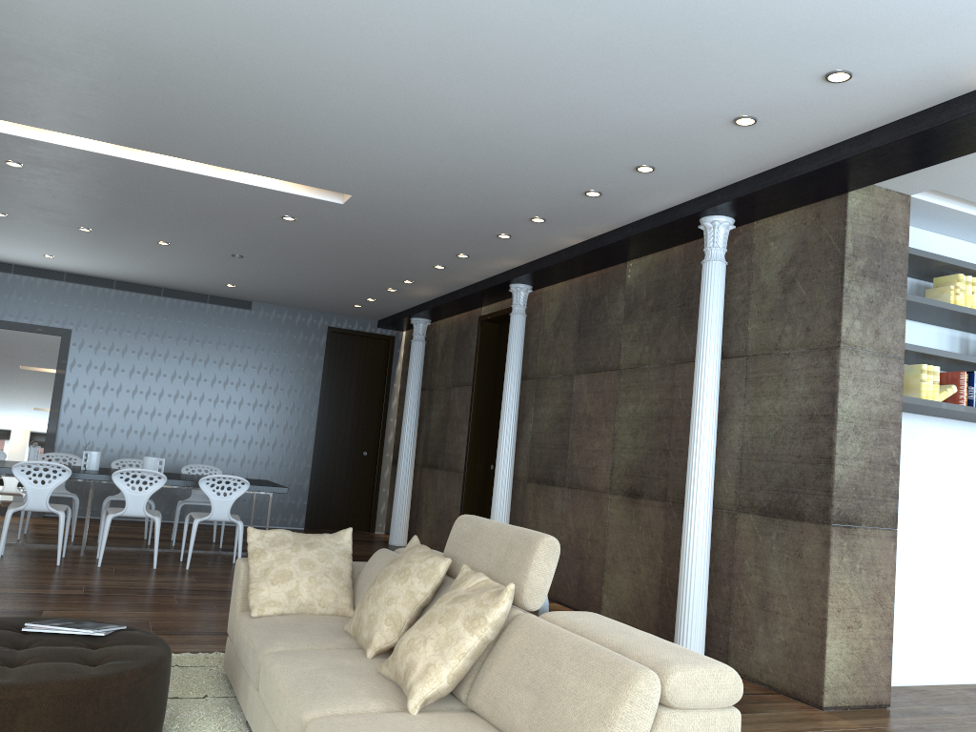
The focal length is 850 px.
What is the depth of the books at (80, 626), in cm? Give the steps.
Endpoints: (24, 623), (125, 628)
Real size ≈ 40.0 cm
Size in the image = √((125 − 24)² + (628 − 623)²) = 101 px
Depth = focal length × real size / size in the image = 850 × 40.0 / 101 = 336.6 cm
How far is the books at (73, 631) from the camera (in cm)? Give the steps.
Endpoints: (23, 627), (118, 630)
Real size ≈ 37.5 cm
Size in the image = √((118 − 23)² + (630 − 627)²) = 95 px
Depth = focal length × real size / size in the image = 850 × 37.5 / 95 = 335.5 cm
